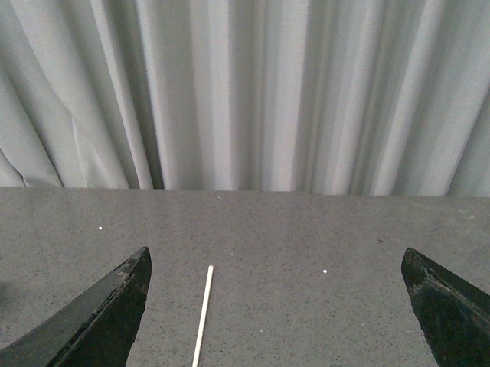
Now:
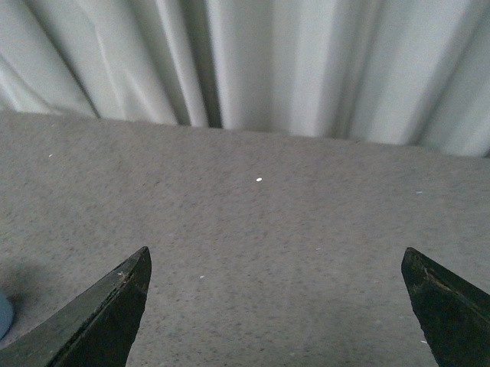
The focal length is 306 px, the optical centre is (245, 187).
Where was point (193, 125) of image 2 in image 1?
[141, 188]
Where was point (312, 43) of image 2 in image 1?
[220, 125]
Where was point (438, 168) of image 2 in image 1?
[317, 202]
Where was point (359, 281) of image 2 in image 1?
[260, 270]
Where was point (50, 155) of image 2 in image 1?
[20, 214]
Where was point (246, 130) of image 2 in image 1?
[182, 189]
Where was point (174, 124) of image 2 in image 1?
[126, 188]
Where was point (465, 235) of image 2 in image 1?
[332, 238]
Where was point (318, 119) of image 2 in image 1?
[233, 176]
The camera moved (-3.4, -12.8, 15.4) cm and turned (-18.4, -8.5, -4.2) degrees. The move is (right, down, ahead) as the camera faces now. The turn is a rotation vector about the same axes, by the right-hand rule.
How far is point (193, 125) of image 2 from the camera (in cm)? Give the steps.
In image 1: (141, 188)
Lens distortion: small
Without the rotation = (141, 188) rotated by (18.4, 8.5, 4.2) degrees = (189, 82)
Shift in y = 82 - 125 = -43 px
Pixels from centre = 82 - 187 = -105 px
Depth = (focal length * move down - pixels from centre * move ahead) / shift = (306 * (-12.8) - (-105) * 15.4) / (-43) = (-3916.8 - (-1617)) / (-43) = -2299.8 / (-43) = 53.5 cm
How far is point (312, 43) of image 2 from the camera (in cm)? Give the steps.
In image 1: (220, 125)
Lens distortion: small
Without the rotation = (220, 125) rotated by (18.4, 8.5, 4.2) degrees = (275, 11)
Shift in x = 275 - 312 = -37 px
Pixels from centre = 275 - 245 = 30 px
Depth = (focal length * move right - pixels from centre * move ahead) / shift = (306 * (-3.4) - 30 * 15.4) / (-37) = (-1040.4 - 462) / (-37) = -1502.4 / (-37) = 40.6 cm
